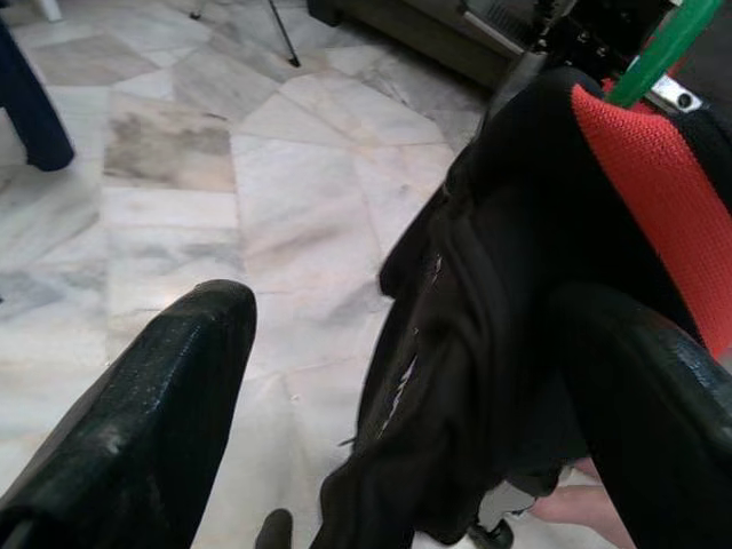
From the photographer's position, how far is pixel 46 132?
0.937m

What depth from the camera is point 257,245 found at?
106.3 cm

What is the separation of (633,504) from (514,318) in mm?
39

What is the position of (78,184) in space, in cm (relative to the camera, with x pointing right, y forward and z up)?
(-68.1, 106.6, 20.5)

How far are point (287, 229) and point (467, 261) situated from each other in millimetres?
1024

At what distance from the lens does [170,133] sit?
1.209 metres

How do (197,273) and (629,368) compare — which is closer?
(629,368)

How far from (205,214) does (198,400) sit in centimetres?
108.7

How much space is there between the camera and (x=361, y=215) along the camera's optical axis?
3.871ft

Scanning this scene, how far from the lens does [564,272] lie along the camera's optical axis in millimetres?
97

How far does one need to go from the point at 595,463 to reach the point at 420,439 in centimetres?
3.5

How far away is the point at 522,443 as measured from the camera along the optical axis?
102 mm

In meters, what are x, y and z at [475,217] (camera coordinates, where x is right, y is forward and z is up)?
(0.026, 0.115, 0.014)

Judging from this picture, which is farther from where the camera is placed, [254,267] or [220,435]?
[254,267]

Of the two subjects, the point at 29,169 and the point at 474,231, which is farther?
the point at 29,169

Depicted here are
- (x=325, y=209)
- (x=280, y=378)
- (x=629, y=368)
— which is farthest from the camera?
(x=325, y=209)

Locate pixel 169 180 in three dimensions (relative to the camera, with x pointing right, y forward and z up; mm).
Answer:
(-489, 1119, 225)

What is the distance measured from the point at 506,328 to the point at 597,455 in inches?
1.14

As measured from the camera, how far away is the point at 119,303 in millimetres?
924

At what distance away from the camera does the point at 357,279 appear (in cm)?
107.1

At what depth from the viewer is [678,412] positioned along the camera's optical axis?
61mm

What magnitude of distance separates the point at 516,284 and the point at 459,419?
3.2 cm

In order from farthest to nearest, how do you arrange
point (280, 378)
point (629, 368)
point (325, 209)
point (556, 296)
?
point (325, 209)
point (280, 378)
point (556, 296)
point (629, 368)
